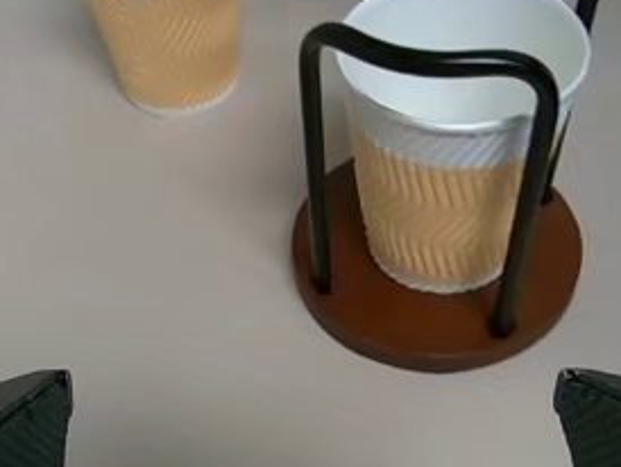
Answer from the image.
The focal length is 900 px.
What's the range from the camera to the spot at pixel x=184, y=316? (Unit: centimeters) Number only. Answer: 33.4
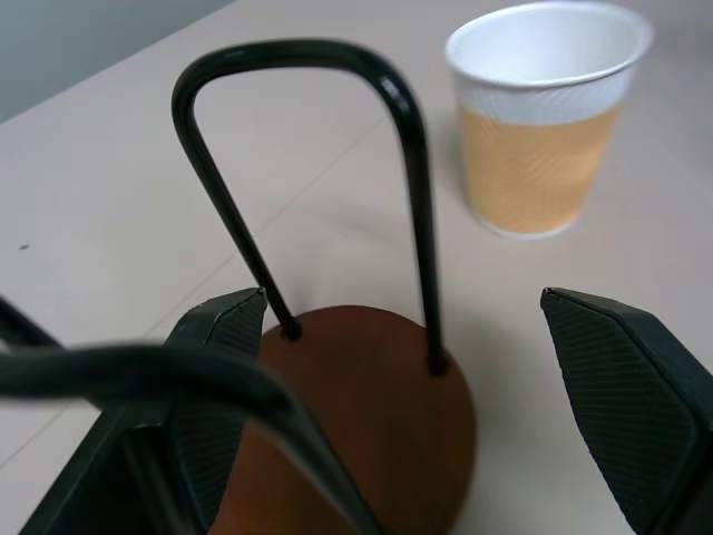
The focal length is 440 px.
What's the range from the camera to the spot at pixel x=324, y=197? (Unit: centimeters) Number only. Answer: 28.1
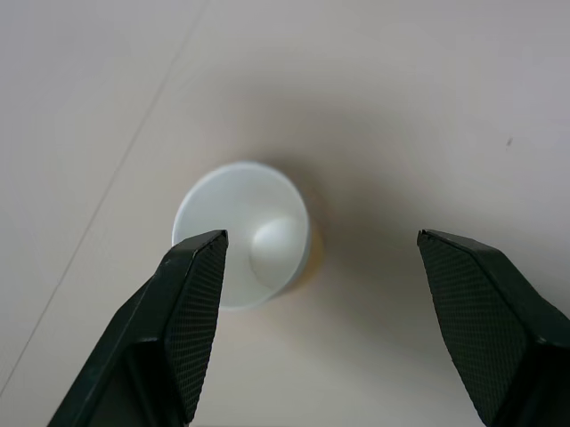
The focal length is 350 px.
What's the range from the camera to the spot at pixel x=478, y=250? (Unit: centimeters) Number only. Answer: 7.7
